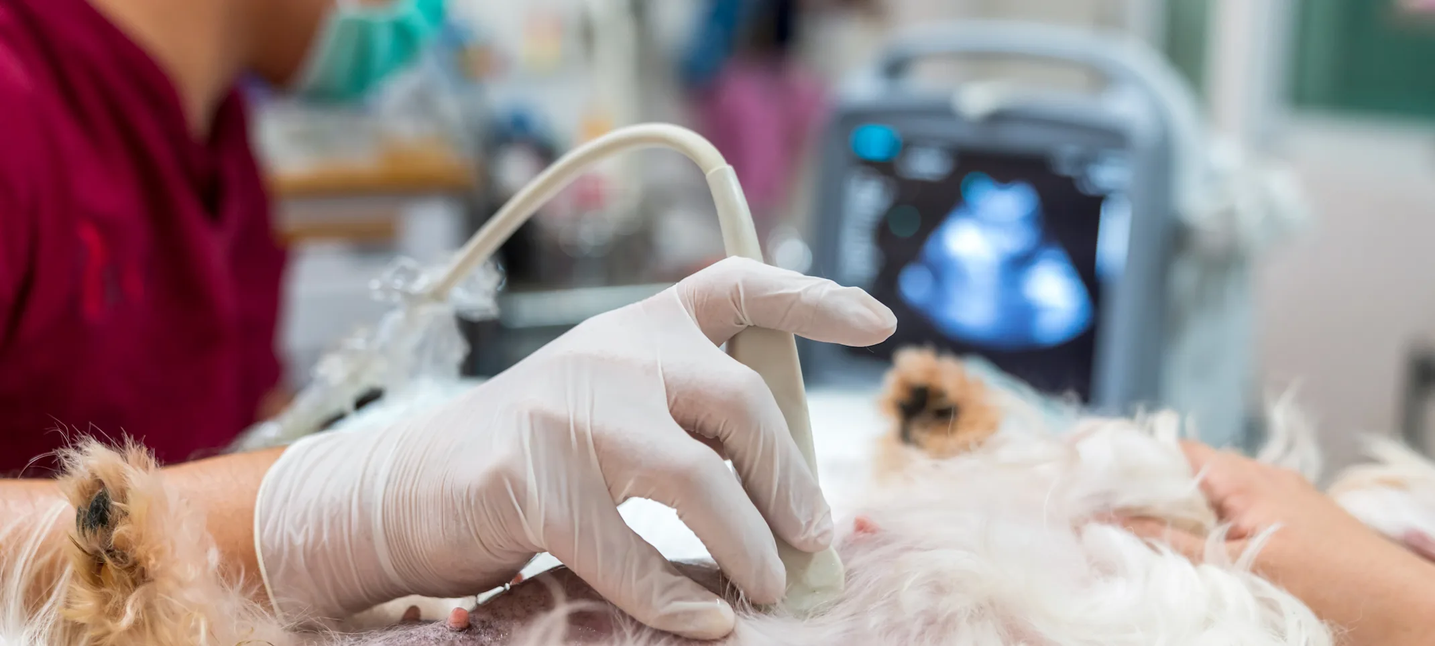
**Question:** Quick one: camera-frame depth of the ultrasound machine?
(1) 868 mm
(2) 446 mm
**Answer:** (1) 868 mm

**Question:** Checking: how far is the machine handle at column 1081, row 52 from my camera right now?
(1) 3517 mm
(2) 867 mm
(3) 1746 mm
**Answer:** (2) 867 mm

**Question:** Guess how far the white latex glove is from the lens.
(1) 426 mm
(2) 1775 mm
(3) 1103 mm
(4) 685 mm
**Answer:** (1) 426 mm

